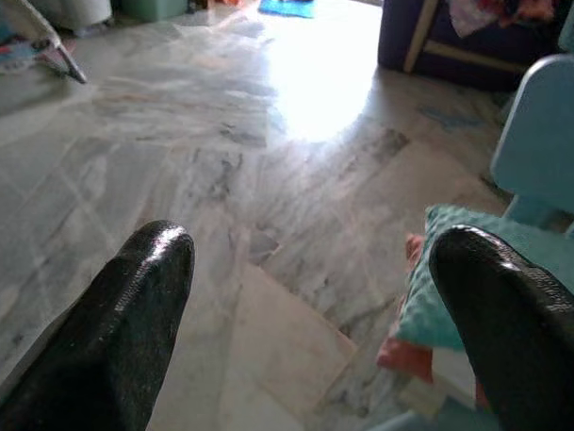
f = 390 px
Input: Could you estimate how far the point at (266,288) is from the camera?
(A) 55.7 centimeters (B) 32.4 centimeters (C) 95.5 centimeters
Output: C
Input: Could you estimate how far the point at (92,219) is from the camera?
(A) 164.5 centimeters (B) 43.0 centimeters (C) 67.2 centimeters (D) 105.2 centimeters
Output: D
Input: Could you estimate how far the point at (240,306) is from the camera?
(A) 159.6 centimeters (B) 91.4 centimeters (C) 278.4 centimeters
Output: B
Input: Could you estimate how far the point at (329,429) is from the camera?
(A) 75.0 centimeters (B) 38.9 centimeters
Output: A
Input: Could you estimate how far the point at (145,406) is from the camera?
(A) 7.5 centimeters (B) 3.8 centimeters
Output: A
